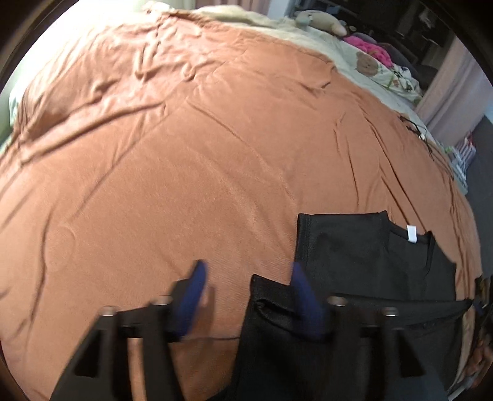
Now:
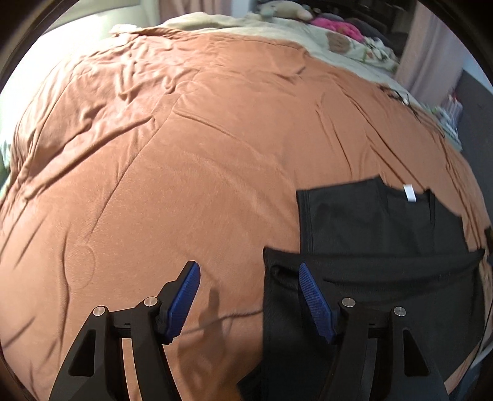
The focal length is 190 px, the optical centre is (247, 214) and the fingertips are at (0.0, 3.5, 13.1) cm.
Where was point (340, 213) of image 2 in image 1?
[339, 246]
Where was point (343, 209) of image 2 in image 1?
[342, 242]
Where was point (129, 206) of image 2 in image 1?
[119, 195]
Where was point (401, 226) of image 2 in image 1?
[397, 268]
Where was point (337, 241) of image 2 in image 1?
[331, 276]
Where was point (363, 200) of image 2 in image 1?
[365, 235]
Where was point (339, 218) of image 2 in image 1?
[337, 251]
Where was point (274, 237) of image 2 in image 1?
[265, 261]
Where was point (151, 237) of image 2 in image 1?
[135, 234]
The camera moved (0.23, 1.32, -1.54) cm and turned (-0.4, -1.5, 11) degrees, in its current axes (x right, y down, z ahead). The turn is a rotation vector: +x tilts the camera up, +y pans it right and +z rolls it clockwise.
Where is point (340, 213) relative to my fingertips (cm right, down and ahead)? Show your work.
Match in image 1: (339, 246)
Lens distortion: too large to triangulate
Depth by eye ~ 18.7 cm
Right of the camera ~ 10.0 cm
Down from the camera ~ 0.0 cm
Offset = (right, down, depth) - fingertips = (10.0, 0.0, 18.7) - (0.0, 3.5, 13.1) = (10.0, -3.5, 5.6) cm
If I closed now, would that point be between the fingertips? no
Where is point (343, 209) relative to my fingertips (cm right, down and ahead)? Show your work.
Match in image 1: (342, 242)
Lens distortion: too large to triangulate
Depth by eye ~ 19.0 cm
Right of the camera ~ 10.5 cm
Down from the camera ~ -0.5 cm
Offset = (right, down, depth) - fingertips = (10.5, -0.5, 19.0) - (0.0, 3.5, 13.1) = (10.5, -4.0, 5.9) cm
If I closed now, would that point be between the fingertips? no
